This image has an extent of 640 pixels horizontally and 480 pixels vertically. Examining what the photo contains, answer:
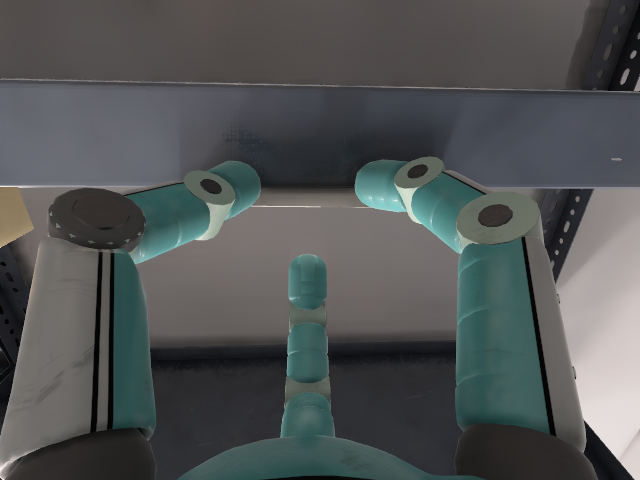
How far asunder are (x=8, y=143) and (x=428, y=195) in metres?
0.184

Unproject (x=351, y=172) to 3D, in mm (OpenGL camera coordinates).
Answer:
(16, 34, -160)

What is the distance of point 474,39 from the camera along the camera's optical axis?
53.8 cm

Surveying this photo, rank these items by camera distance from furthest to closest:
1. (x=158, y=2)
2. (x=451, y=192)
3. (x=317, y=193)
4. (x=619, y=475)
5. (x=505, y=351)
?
1. (x=619, y=475)
2. (x=158, y=2)
3. (x=317, y=193)
4. (x=451, y=192)
5. (x=505, y=351)

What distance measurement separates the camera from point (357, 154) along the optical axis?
0.157m

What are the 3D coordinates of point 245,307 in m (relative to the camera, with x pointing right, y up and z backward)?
(-0.175, -0.158, -0.753)

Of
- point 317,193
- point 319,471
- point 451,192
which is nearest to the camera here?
point 319,471

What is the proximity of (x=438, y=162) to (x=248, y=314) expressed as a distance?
2.366 ft

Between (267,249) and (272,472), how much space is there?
2.202ft

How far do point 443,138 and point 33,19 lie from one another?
0.671 metres

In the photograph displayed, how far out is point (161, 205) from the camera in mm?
82

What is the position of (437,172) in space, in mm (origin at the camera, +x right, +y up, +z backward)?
(36, 21, -98)

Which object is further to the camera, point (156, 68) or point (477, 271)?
point (156, 68)

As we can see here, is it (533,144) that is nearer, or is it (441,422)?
(533,144)

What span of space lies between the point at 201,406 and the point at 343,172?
0.671 meters

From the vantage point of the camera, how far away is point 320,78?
55.1 cm

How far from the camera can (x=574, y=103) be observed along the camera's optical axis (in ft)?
0.498

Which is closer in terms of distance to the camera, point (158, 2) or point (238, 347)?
point (158, 2)

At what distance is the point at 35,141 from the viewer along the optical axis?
14.6 cm

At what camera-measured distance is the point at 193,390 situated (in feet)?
2.264

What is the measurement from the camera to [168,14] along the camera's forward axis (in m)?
0.501

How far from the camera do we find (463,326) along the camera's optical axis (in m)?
0.063

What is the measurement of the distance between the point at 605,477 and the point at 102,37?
110.9 centimetres
